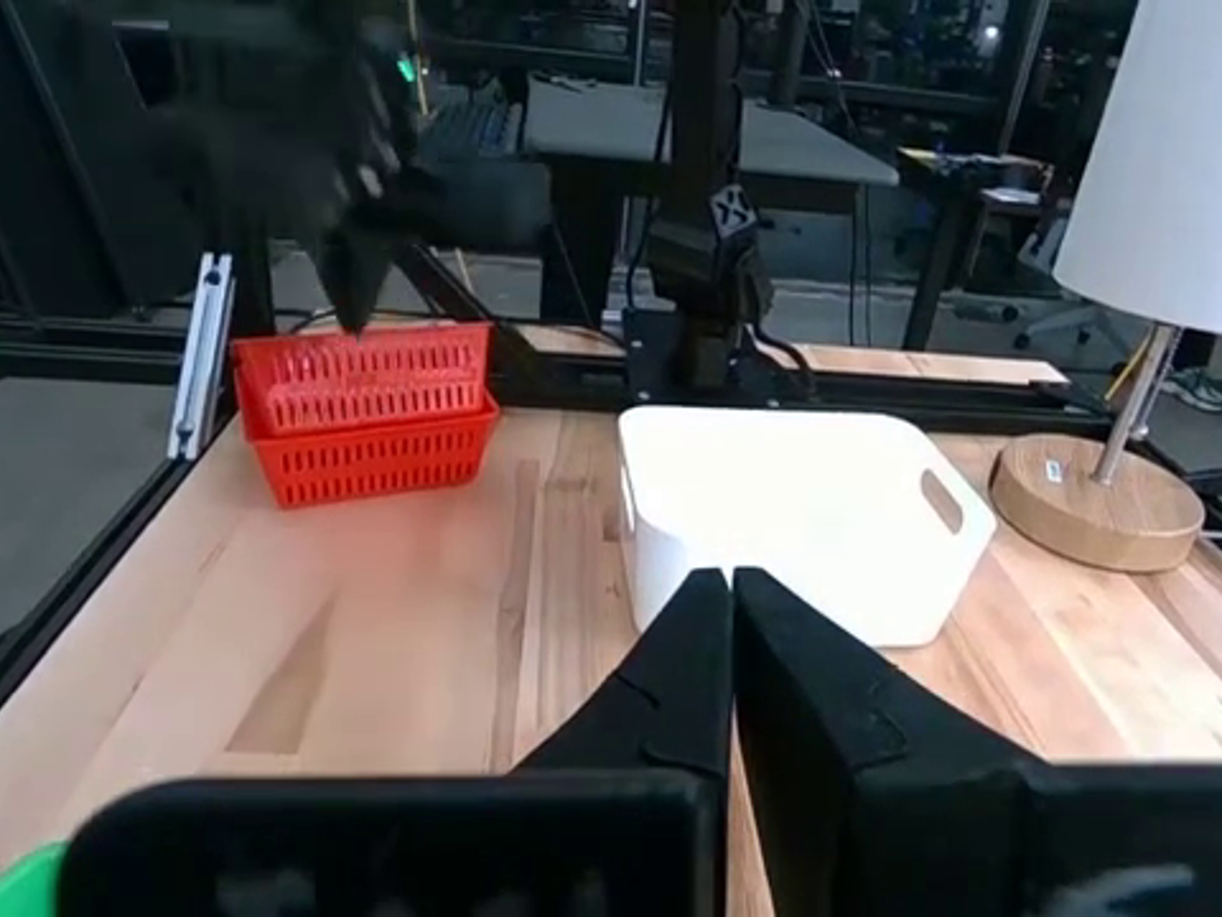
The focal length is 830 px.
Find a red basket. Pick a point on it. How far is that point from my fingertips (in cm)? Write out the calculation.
Where the fingertips would meet: pixel (736, 602), depth ≈ 10.9 cm
Red basket: pixel (413, 444), depth ≈ 53.1 cm
Forward = object depth - fingertip depth = 53.1 - 10.9 = 42.2 cm
Right of the fingertips ≈ -16.7 cm
Down from the fingertips ≈ -3.0 cm
Straight-line distance = sqrt(forward^2 + right^2 + down^2) = sqrt(42.2^2 + (-16.7)^2 + (-3.0)^2) = 45.5 cm
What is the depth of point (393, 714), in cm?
38.9
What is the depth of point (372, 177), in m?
0.330
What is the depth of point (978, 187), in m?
2.452
